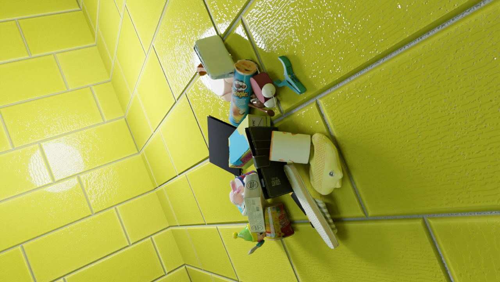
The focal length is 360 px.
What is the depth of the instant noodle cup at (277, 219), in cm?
123.9
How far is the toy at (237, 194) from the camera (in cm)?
131.3
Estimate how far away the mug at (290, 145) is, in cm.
98.4
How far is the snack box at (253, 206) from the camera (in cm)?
127.4
